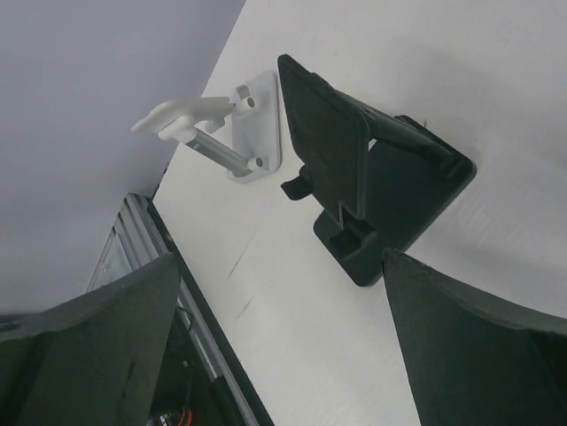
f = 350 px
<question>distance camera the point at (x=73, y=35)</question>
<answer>The point at (x=73, y=35) sits about 0.401 metres away.</answer>
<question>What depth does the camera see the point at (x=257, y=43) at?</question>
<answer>Depth: 0.384 metres.</answer>
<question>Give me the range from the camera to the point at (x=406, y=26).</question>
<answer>It's about 0.262 metres away.</answer>
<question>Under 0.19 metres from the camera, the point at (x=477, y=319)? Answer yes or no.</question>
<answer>Yes.</answer>
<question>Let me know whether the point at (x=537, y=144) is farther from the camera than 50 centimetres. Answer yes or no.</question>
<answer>No.</answer>
